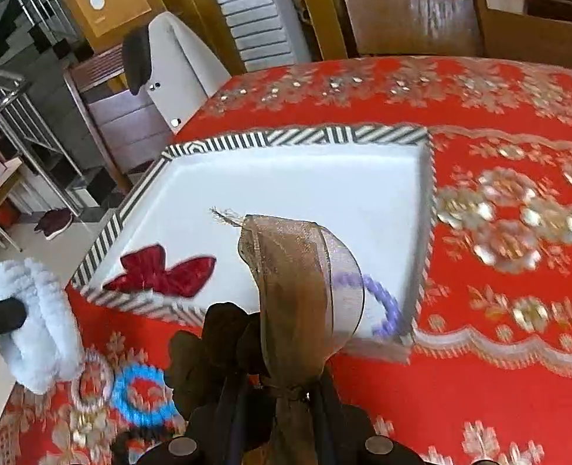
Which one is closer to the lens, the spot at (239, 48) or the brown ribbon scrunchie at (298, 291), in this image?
brown ribbon scrunchie at (298, 291)

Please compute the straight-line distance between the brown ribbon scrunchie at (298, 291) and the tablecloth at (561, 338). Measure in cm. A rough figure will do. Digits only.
22

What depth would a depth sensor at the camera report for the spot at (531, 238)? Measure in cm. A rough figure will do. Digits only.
26

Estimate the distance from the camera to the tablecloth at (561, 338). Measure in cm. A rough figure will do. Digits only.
19

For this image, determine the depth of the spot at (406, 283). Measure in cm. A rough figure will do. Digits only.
26

